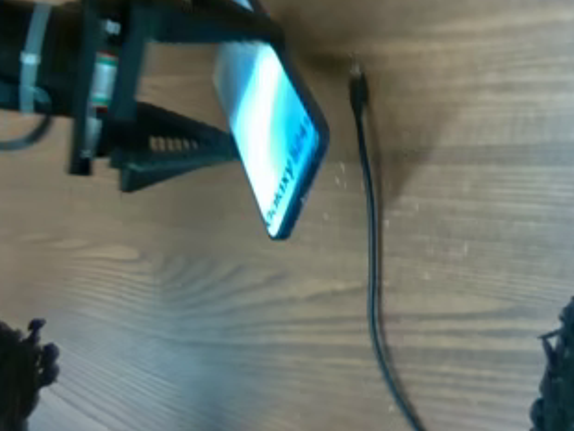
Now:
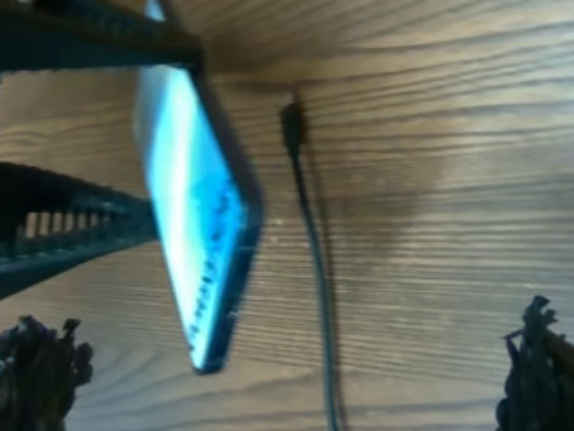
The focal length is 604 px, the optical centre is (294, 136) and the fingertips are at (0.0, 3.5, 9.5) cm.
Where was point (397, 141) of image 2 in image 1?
[437, 107]
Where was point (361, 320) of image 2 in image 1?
[401, 246]
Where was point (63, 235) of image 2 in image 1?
[182, 156]
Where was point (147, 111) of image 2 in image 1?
[231, 73]
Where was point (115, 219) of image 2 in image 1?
[210, 145]
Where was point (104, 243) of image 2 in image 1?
[206, 158]
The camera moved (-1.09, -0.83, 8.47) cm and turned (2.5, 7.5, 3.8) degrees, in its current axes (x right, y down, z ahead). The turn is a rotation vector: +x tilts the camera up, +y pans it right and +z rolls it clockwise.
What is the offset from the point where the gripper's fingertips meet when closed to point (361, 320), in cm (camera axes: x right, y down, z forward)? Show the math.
Same point in image 1: (401, 246)
Lens distortion: small
Corrected for the turn = (401, 246) rotated by (-2.5, -7.5, -3.8) degrees = (329, 267)
Shift in y = 267 - 320 = -53 px
Pixels from centre = 267 - 136 = 131 px
Depth = (focal length · move down - pixels from centre · move ahead) / shift = (604 · (-0.83) - 131 · 8.47) / (-53) = (-501.32 - 1109.57) / (-53) = -1610.89 / (-53) = 30.4 cm
Right of the camera = (x - centre x) · depth / focal length = (361 - 294) · 30.4 / 604 = 3.4 cm
Down from the camera = (y - centre y) · depth / focal length = (320 - 136) · 30.4 / 604 = 9.3 cm
Offset = (right, down, depth) - fingertips = (3.4, 9.3, 30.4) - (0.0, 3.5, 9.5) = (3.4, 5.8, 20.9) cm
Between the fingers? no
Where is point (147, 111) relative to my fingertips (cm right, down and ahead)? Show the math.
Same point in image 1: (231, 73)
Lens distortion: small
Corrected for the turn = (231, 73) rotated by (-2.5, -7.5, -3.8) degrees = (147, 105)
Shift in y = 105 - 111 = -6 px, too small to triangulate
Depth by eye ≈ 27.5 cm
Right of the camera = (x - centre x) · depth / focal length = (147 - 294) · 27.5 / 604 = -6.7 cm
Down from the camera = (y - centre y) · depth / focal length = (111 - 136) · 27.5 / 604 = -1.1 cm
Offset = (right, down, depth) - fingertips = (-6.7, -1.1, 27.5) - (0.0, 3.5, 9.5) = (-6.7, -4.6, 18.0) cm
Between the fingers? no
